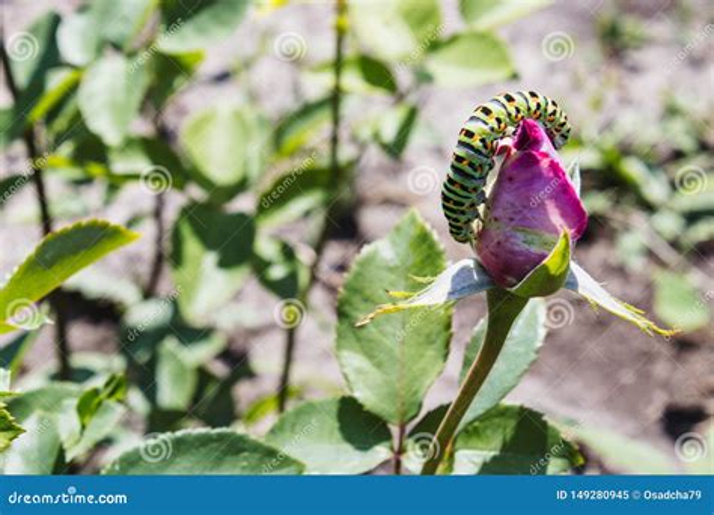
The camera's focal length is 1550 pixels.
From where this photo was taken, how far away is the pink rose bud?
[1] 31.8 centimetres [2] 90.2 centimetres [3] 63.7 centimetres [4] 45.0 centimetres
1
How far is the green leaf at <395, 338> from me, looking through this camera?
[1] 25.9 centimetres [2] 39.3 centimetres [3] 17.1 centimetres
2
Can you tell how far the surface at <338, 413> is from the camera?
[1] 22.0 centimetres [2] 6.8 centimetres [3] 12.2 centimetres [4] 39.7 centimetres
4
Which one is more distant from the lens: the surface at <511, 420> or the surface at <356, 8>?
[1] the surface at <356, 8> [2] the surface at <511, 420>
1
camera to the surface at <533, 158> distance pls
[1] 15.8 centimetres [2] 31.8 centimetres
2
